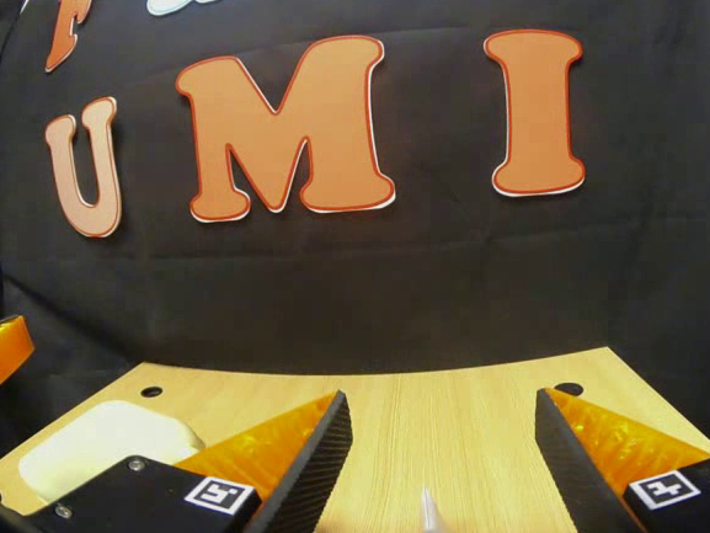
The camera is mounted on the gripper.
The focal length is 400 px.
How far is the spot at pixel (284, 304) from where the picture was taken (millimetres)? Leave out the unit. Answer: 733
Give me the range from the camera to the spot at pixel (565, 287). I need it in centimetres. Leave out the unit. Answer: 64.7
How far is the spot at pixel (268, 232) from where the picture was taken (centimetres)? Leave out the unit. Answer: 67.4
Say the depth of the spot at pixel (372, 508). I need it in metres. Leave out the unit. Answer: 0.421
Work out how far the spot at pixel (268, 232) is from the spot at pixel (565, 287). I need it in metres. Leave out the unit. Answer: 0.538
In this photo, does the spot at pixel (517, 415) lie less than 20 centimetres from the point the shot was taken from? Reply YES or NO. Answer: NO
